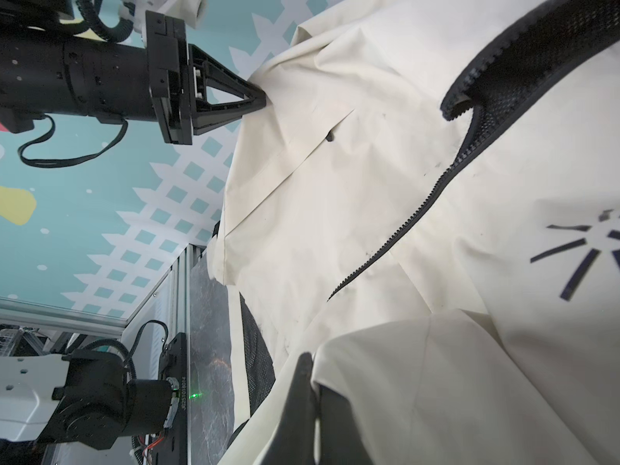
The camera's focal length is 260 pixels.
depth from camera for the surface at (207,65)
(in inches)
9.7 inches.
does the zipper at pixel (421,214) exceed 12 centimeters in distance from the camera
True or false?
True.
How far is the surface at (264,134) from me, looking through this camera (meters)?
0.306 meters.
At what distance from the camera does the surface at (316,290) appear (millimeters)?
284 millimeters.
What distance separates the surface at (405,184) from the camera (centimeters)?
22.8 centimeters.
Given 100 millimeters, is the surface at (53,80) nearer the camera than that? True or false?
False.
